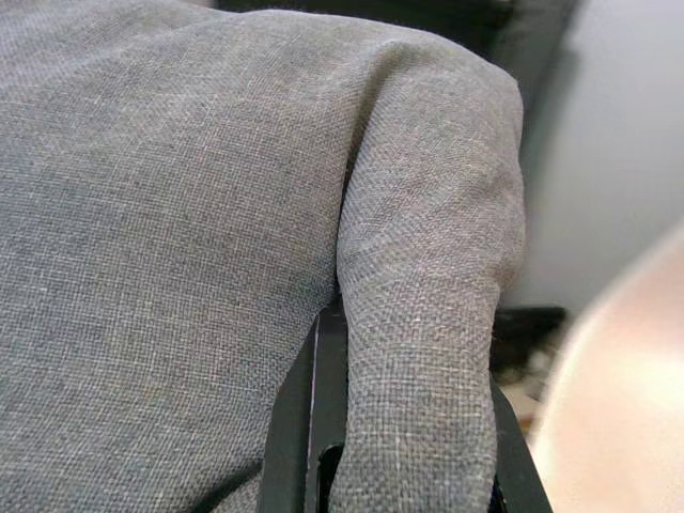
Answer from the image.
Guess how far the point at column 353, row 319 is from the lens. I need it in millimetres.
Answer:
78 millimetres.
Depth to the point at column 220, row 229, please. I need it in millimetres.
Answer:
93 millimetres.
Could you estimate how far the point at column 109, row 328 is from the camera in millimetres?
Answer:
82 millimetres.
How far is it from the point at column 353, row 319 over to the point at column 332, row 282 in millimetres?
Answer:
24 millimetres.
